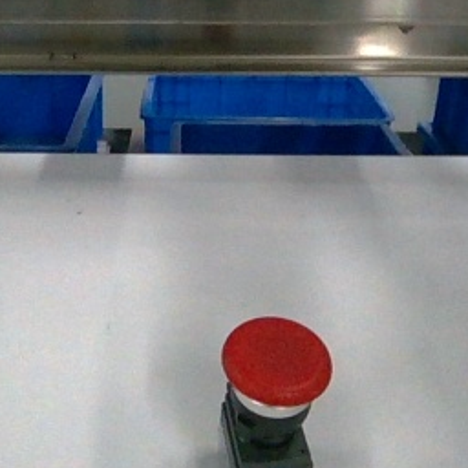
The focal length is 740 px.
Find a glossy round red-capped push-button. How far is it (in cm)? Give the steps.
Location: (276, 361)
Edge pixels: (226, 345), (330, 379)
Size in pixels = √((330 − 226)² + (379 − 345)²) = 109 px
Physical size ≈ 3.7 cm
Depth = focal length × physical size ÷ size in pixels = 740 × 3.7 ÷ 109 = 25.1 cm
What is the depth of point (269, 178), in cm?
48.1
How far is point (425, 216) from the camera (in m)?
0.447
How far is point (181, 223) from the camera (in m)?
0.440
